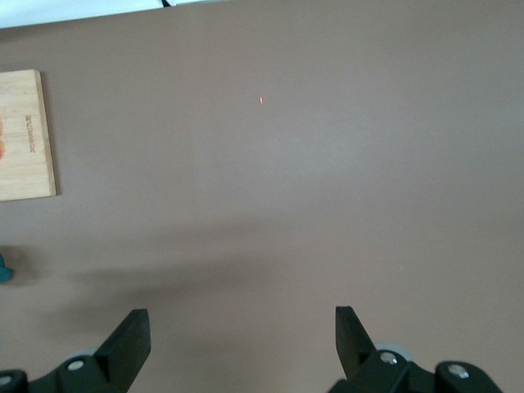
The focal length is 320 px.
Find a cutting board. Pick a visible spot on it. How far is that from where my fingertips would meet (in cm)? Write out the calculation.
Where the fingertips would meet: pixel (243, 313), depth ≈ 16.4 cm
Cutting board: pixel (26, 164), depth ≈ 59.8 cm
Ahead = object depth − fingertip depth = 59.8 − 16.4 = 43.4 cm
Right of the fingertips ≈ -44.2 cm
Down from the fingertips ≈ -12.4 cm
Straight-line distance = √(ahead² + right² + down²) = √(43.4² + (-44.2)² + (-12.4)²) = 63.2 cm
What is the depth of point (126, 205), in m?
0.621
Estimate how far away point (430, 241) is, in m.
0.608
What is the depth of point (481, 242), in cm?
60.5
